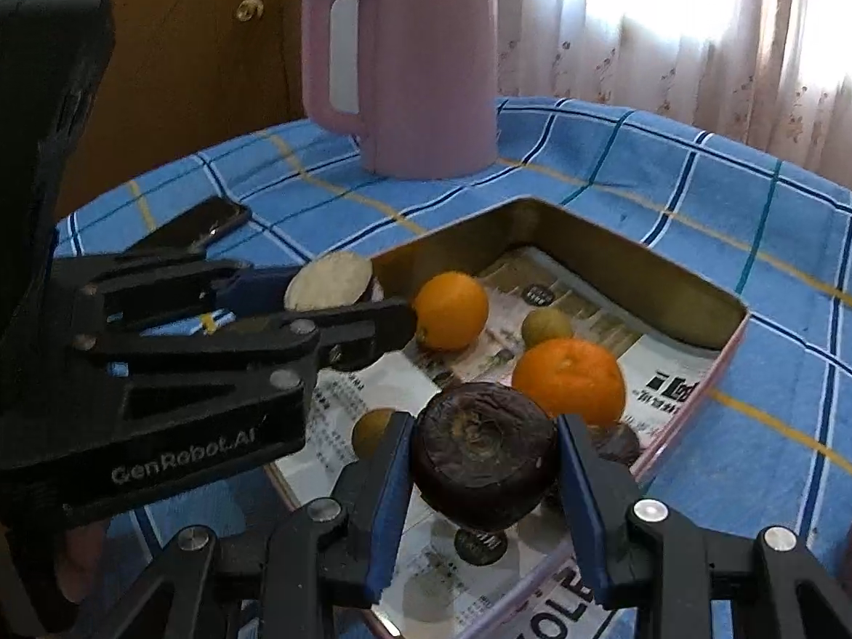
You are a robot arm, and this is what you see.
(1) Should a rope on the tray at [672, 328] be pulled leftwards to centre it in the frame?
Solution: yes
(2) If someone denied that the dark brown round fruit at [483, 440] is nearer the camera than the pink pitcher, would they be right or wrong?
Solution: wrong
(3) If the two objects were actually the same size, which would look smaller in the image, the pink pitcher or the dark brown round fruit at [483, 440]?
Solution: the pink pitcher
